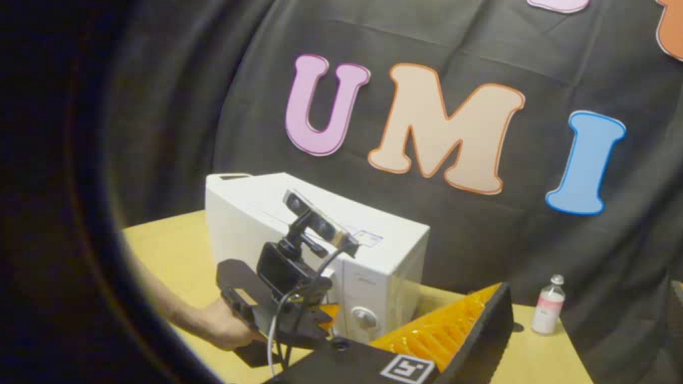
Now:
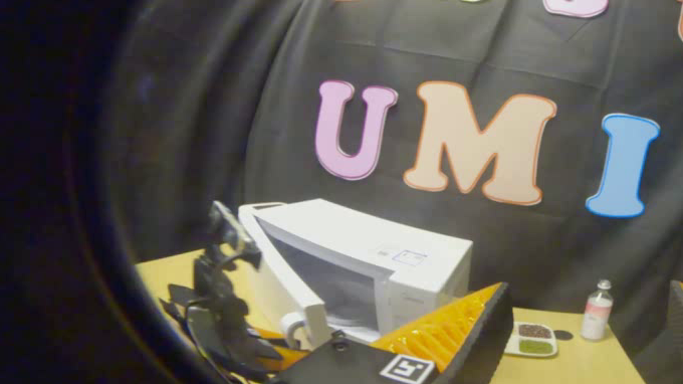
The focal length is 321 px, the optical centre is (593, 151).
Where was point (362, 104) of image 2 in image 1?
[334, 80]
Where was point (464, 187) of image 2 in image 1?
[426, 171]
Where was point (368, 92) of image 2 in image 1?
[342, 70]
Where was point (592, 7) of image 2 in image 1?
[573, 3]
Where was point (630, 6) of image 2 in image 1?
[611, 6]
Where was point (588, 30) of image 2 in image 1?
[565, 26]
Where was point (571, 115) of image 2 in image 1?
[538, 108]
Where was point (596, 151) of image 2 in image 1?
[560, 146]
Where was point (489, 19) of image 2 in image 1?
[470, 6]
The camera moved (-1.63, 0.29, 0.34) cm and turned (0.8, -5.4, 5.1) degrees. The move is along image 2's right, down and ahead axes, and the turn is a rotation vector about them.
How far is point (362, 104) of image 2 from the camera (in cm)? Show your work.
Match in image 1: (334, 80)
Lens distortion: too large to triangulate
Estimated depth ≈ 72.6 cm
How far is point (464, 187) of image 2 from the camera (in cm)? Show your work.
Match in image 1: (426, 171)
Lens distortion: too large to triangulate
Estimated depth ≈ 76.4 cm
